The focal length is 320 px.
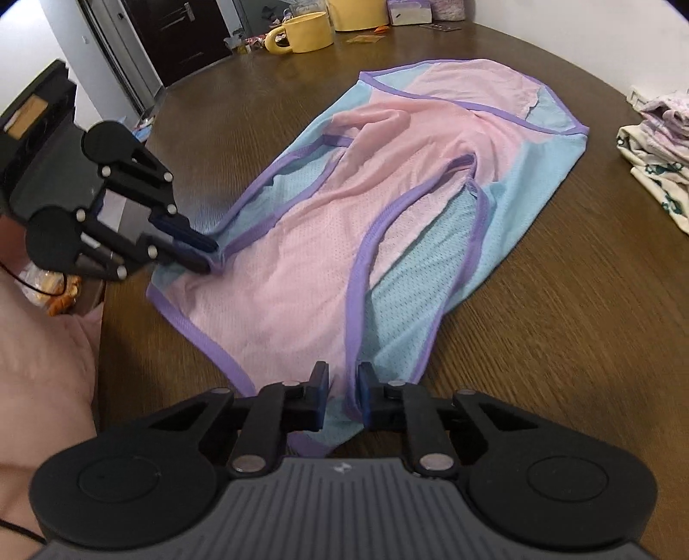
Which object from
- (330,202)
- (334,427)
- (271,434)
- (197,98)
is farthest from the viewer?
(197,98)

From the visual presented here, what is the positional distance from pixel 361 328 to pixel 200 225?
196 millimetres

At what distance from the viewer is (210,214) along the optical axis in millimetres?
291

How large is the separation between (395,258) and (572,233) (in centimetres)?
14.7

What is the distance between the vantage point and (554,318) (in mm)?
176

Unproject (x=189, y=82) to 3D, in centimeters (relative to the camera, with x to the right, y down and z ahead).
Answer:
(-40.2, -54.4, 63.3)

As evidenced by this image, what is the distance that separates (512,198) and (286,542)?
26.2cm

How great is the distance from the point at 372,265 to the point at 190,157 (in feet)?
1.036

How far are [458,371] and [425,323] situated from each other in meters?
0.035

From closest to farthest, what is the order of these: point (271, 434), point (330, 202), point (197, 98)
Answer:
point (271, 434) < point (330, 202) < point (197, 98)

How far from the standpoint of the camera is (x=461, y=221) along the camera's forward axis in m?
0.225

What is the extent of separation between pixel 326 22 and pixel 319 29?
0.082ft

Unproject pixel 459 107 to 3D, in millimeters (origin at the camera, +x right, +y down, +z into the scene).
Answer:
(133, -214, 312)

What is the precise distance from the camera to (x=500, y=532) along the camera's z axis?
0.116ft

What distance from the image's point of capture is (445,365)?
177 millimetres

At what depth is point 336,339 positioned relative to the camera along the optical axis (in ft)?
0.626

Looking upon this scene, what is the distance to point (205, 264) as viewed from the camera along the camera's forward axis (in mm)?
229

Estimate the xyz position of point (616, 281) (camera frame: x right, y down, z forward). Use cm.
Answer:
(20.3, -0.8, 17.6)

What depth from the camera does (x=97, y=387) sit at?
0.212m

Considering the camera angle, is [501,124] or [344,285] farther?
[501,124]

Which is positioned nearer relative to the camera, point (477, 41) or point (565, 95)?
point (565, 95)

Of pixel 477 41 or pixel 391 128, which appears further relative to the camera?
pixel 477 41

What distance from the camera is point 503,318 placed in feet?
0.605
